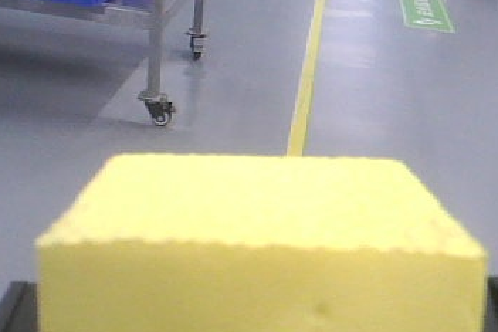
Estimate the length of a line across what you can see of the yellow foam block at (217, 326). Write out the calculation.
Physical size ≈ 5.0 cm
Endpoints: (39, 326), (481, 326)
Apparent size = 481 - 39 = 442 px
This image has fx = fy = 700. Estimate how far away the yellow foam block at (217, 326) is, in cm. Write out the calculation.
Distance from the camera = focal length · physical size / apparent size = 700 · 5.0 / 442 = 7.9 cm
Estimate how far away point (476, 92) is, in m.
2.919
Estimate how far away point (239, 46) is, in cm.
311.4
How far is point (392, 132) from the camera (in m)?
2.490
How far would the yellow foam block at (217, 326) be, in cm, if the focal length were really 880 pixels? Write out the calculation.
Distance from the camera = focal length · physical size / apparent size = 880 · 5.0 / 442 = 10.0 cm
